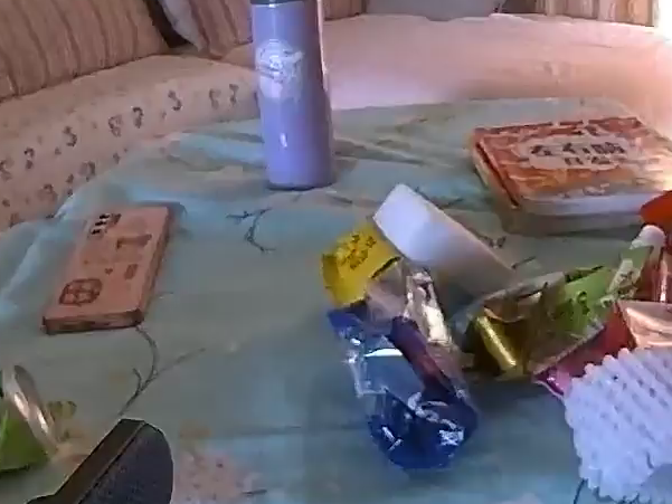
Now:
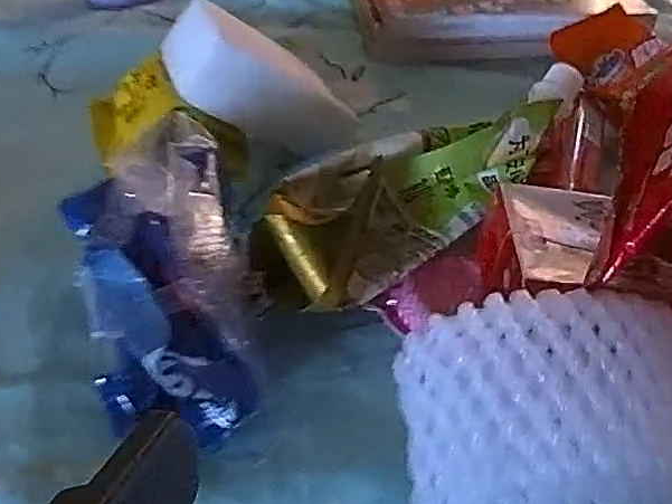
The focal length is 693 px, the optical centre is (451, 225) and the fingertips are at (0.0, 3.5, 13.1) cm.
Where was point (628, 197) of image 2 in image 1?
out of view
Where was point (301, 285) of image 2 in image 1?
[497, 362]
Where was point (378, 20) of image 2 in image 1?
[514, 203]
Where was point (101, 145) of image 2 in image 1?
[329, 285]
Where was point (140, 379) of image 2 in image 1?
[399, 416]
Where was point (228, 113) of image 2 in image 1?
[430, 263]
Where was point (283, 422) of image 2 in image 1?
[483, 451]
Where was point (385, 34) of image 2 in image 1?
[520, 212]
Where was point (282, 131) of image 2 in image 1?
[462, 277]
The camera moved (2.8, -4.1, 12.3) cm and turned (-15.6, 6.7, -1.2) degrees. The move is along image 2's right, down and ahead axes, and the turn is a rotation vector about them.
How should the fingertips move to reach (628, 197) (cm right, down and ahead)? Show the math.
In image 1: out of view, so can't triangulate
Depth by eye ≈ 17.3 cm
Right of the camera = (x - centre x) · depth / focal length = (628 - 451) · 17.3 / 693 = 4.4 cm
Down from the camera = (y - centre y) · depth / focal length = (197 - 225) · 17.3 / 693 = -0.7 cm
From the fingertips = (right, down, depth) - fingertips = (4.4, -0.7, 17.3) - (0.0, 3.5, 13.1) = (4.4, -4.2, 4.2) cm
If I closed now, would that point be between the fingertips? no
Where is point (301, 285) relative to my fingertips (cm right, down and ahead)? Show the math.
In image 1: (497, 362)
Lens distortion: small
With the camera's turn undone = (497, 362) rotated by (15.6, -6.7, 1.2) degrees = (414, 171)
Parallax in y = 171 - 285 = -114 px
Pixels from centre = 171 - 225 = -54 px
Depth = (focal length · move down - pixels from centre · move ahead) / parallax = (693 · (-4.1) - (-54) · 12.3) / (-114) = (-2841.3 - (-664.2)) / (-114) = -2177.1 / (-114) = 19.1 cm
Right of the camera = (x - centre x) · depth / focal length = (301 - 451) · 19.1 / 693 = -4.1 cm
Down from the camera = (y - centre y) · depth / focal length = (285 - 225) · 19.1 / 693 = 1.7 cm
From the fingertips = (right, down, depth) - fingertips = (-4.1, 1.7, 19.1) - (0.0, 3.5, 13.1) = (-4.1, -1.8, 6.0) cm
If I closed now, would that point be between the fingertips? no
